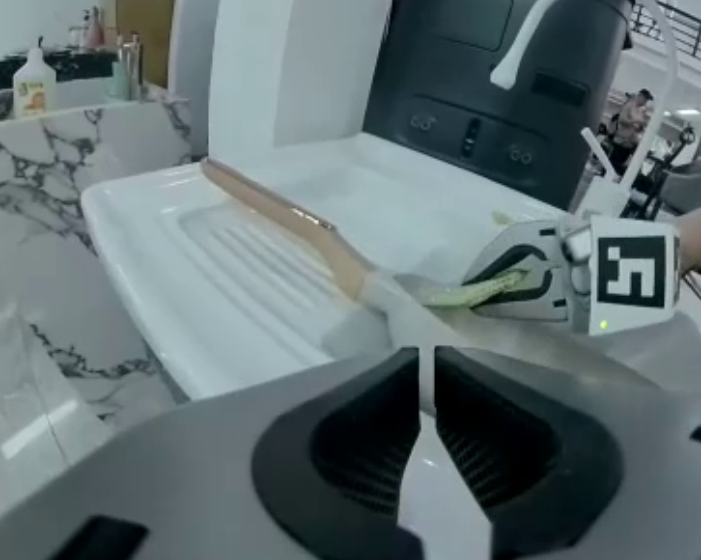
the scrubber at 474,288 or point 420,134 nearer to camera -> For the scrubber at 474,288 versus point 420,134, closer to the camera is the scrubber at 474,288.
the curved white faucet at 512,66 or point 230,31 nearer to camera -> For the curved white faucet at 512,66 versus point 230,31, closer to the camera is the curved white faucet at 512,66.
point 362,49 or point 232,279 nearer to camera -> For point 362,49 versus point 232,279, closer to the camera is point 232,279.
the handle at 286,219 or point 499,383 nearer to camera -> For the handle at 286,219 versus point 499,383, closer to the camera is point 499,383.
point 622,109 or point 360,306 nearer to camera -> For point 622,109 versus point 360,306, closer to the camera is point 360,306.
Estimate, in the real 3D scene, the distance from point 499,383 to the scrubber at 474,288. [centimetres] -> Measured point to point, point 499,383 and the scrubber at 474,288 are 20.9cm apart.
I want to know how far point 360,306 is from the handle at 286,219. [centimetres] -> A string stretched from point 360,306 to the handle at 286,219 would measure 9.9cm.
